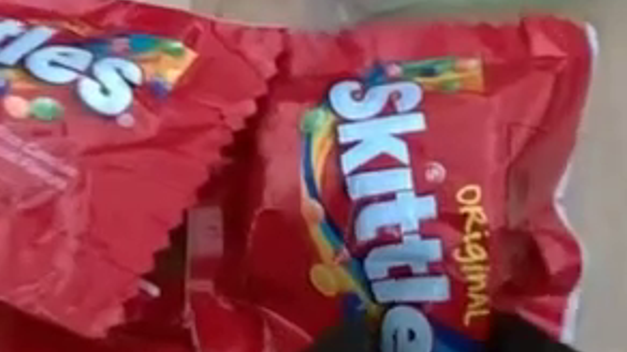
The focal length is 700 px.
Q: Determine whether the surface at (164, 22) is located at a distance greater than 20 cm from the camera. Write 1 for yes and 0 for no.
A: 0
Q: I need the actual distance from the surface at (374, 338) to the surface at (164, 22), not the on-screen one. Tell me briefly.
A: Roughly 5.9 cm.
Q: how far apart the surface at (484, 80) and the surface at (217, 308)
Tell me briefly.
A: About 4.8 cm.
Q: In this image, which is closer: the surface at (269, 44) or the surface at (374, 338)? Tell me briefly.
A: Closer: the surface at (374, 338)
Q: Where along the depth axis is the surface at (217, 308), counting from the camera? Tell me briefly.
A: It's roughly 9.1 cm from the lens.
